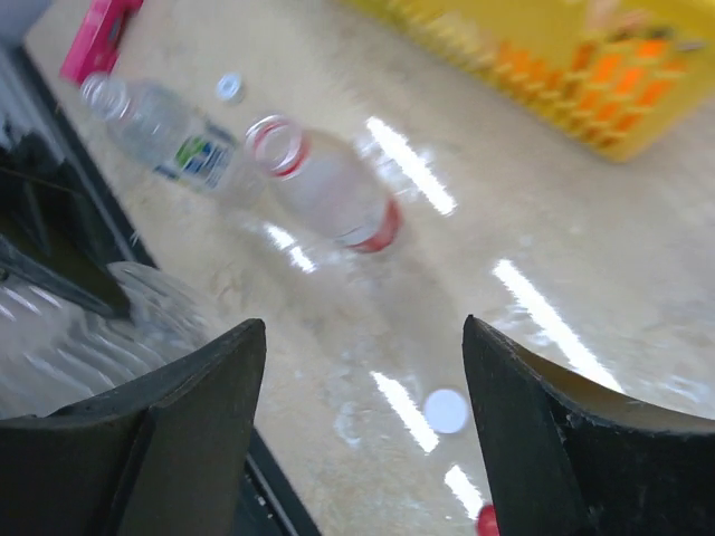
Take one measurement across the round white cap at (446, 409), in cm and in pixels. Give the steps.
Actual size ~ 3.9 cm
Edge pixels: (446, 389), (446, 432)
Size in pixels = 432 - 389 = 43 px
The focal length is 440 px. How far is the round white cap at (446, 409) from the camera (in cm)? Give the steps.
Distance = focal length * actual size / size in pixels = 440 * 3.9 / 43 = 39.9 cm
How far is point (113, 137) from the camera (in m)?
0.34
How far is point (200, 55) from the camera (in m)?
0.53
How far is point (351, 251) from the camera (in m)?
0.45
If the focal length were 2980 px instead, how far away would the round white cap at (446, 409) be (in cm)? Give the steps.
Distance = focal length * actual size / size in pixels = 2980 * 3.9 / 43 = 270.3 cm
